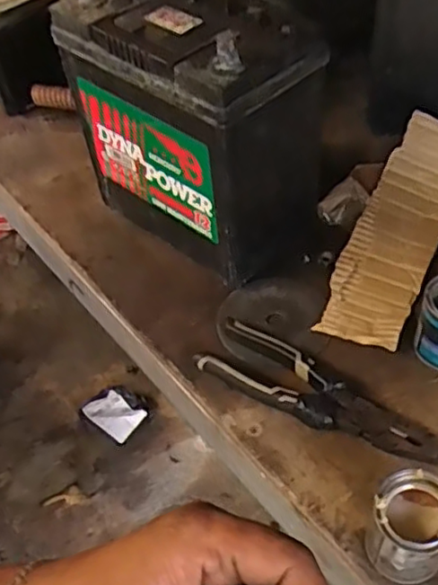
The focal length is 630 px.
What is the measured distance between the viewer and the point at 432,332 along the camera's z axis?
494 mm

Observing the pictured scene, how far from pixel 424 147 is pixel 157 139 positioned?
0.29m

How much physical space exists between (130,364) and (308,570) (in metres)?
1.62

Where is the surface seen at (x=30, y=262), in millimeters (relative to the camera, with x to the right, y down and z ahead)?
(-609, -84, 2163)

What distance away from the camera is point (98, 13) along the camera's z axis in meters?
0.54

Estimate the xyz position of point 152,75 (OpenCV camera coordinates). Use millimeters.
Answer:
(-46, -158, 492)

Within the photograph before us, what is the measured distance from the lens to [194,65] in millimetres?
474

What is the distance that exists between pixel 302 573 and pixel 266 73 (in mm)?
368

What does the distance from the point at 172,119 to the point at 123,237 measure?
0.17 meters

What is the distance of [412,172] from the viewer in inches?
25.88

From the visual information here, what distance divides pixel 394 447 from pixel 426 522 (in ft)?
0.24

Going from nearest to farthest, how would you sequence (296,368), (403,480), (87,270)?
(403,480) < (296,368) < (87,270)

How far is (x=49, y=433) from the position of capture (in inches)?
64.54

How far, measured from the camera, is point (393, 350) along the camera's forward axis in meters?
0.52

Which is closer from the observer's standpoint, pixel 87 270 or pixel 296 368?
pixel 296 368

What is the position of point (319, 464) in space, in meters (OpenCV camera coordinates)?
(0.078, 0.132, 0.460)

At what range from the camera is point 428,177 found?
651 millimetres

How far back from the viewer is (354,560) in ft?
1.36

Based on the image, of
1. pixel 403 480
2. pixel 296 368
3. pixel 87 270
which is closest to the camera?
pixel 403 480

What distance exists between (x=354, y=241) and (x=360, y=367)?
14.3 cm

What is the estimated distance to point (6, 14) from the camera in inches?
30.87

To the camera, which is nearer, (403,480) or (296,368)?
(403,480)
